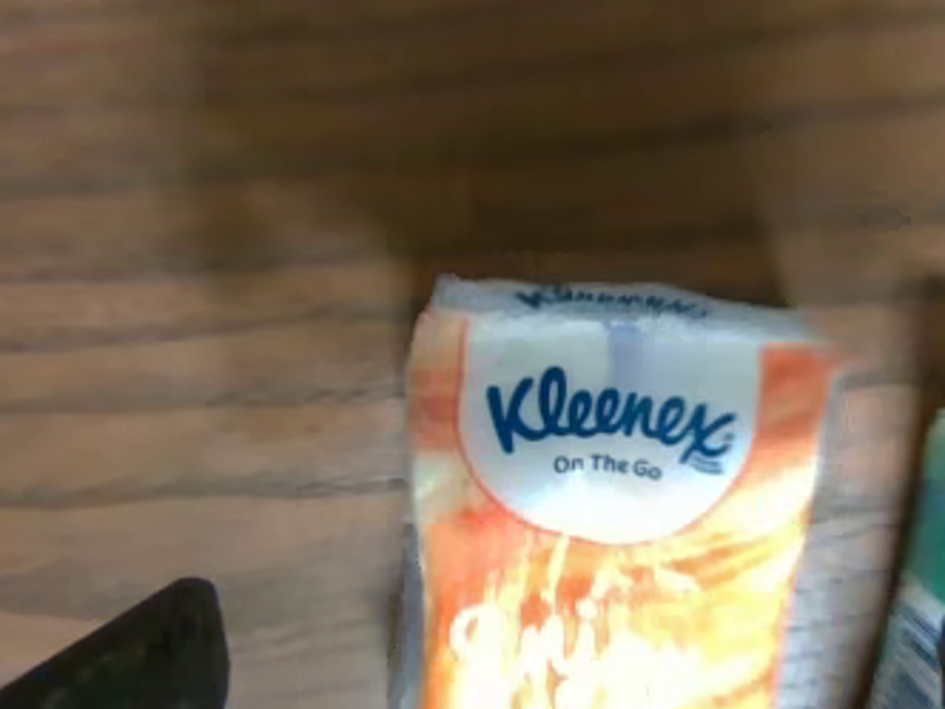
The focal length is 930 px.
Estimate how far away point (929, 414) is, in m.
0.142
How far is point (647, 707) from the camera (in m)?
0.117
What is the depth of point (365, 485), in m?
0.139
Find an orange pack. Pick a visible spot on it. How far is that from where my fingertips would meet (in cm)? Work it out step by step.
Where the fingertips would meet: pixel (566, 637), depth ≈ 9.5 cm
Orange pack: pixel (616, 402), depth ≈ 10.7 cm
Ahead = object depth - fingertip depth = 10.7 - 9.5 = 1.2 cm
Right of the fingertips ≈ 0.6 cm
Down from the fingertips ≈ -2.3 cm
Distance = sqrt(ahead^2 + right^2 + down^2) = sqrt(1.2^2 + 0.6^2 + (-2.3)^2) = 2.7 cm
